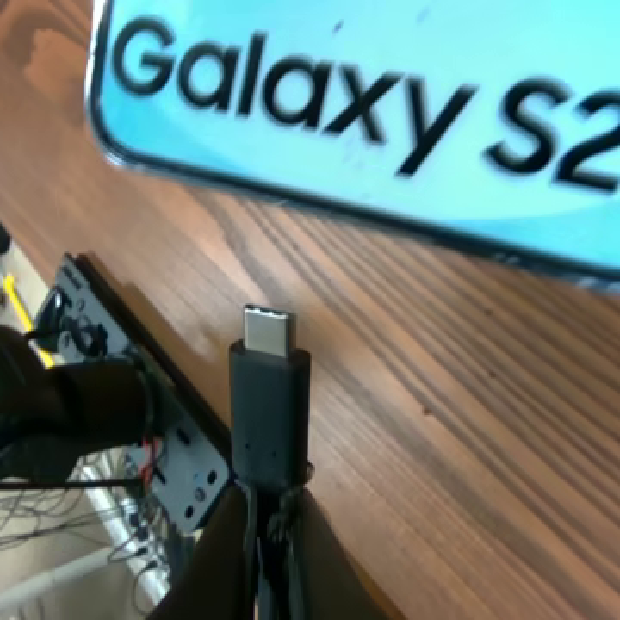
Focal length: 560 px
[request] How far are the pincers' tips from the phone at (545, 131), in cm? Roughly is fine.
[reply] 7 cm
